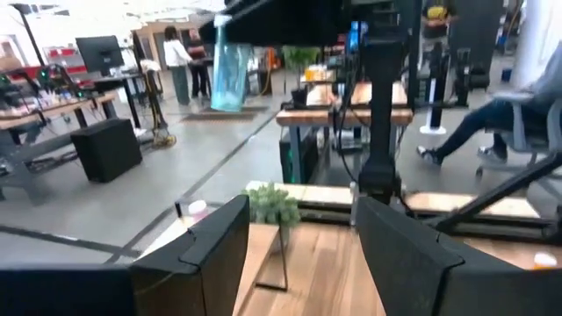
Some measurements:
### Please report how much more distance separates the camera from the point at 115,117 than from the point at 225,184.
0.86 meters

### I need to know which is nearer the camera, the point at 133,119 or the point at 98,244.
The point at 98,244

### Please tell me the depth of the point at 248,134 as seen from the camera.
3.99 meters

